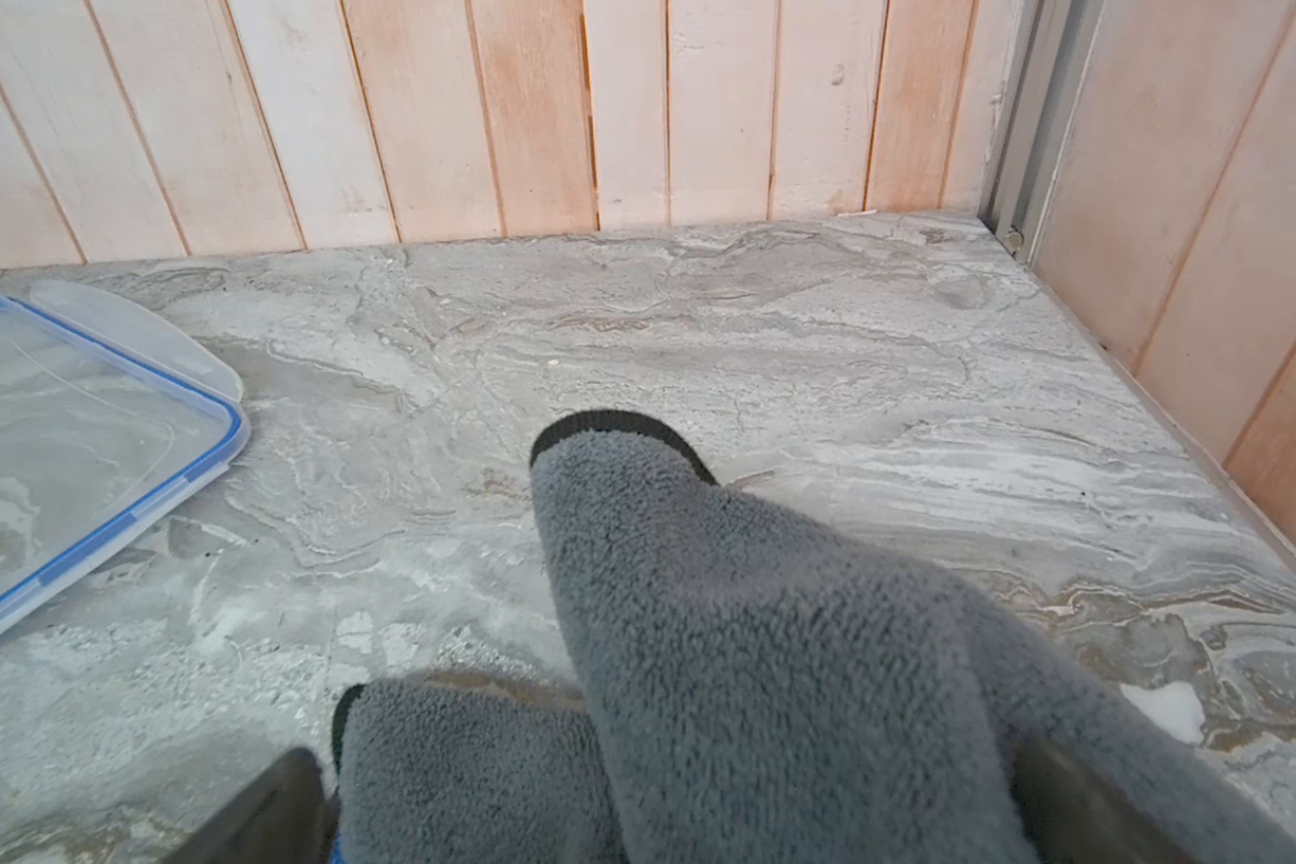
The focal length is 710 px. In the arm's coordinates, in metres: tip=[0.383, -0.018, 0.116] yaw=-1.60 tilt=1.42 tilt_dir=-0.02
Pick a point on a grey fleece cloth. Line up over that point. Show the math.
Grey fleece cloth: pixel (804, 692)
Where the gripper would land: below the image
Offset right in the image ≈ 0.016 m
Offset up in the image ≈ 0.000 m
Image right, in the arm's axes = (cos(yaw), sin(yaw)) = (cos(-1.60), sin(-1.60)) = (-0.029, -1.000)
Image up, in the arm's axes = (-sin(yaw), cos(yaw)) = (1.000, -0.029)
Move = offset right · image right + offset up · image up = 0.016 · (-0.029, -1.000) + 0.000 · (1.000, -0.029) = (0.000, -0.016) m
New position = tip + move = (0.383, -0.018) + (0.000, -0.016) = (0.383, -0.034) m
Distance to move = √(0.000² + (-0.016)²) = 0.016 m
Lined up before moving (within 0.02 m)? 0.016 < 0.02, so yes
